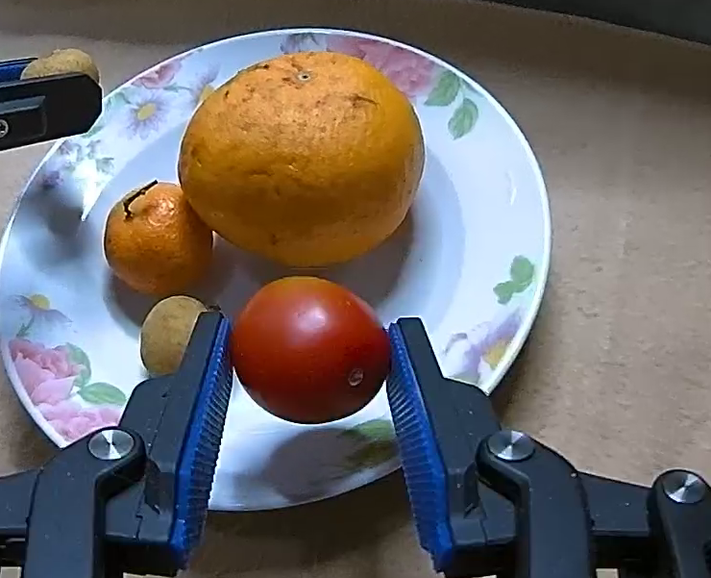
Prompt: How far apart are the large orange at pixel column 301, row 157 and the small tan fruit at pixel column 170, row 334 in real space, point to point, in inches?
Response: approximately 2.5 inches

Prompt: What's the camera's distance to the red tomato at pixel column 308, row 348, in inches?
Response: approximately 4.4 inches

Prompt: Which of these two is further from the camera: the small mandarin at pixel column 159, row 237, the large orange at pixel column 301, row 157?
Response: the small mandarin

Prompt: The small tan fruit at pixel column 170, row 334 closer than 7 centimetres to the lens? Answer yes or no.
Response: no

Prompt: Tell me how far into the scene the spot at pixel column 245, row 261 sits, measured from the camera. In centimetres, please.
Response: approximately 19.7 centimetres

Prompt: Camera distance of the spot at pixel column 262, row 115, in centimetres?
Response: approximately 15.3 centimetres

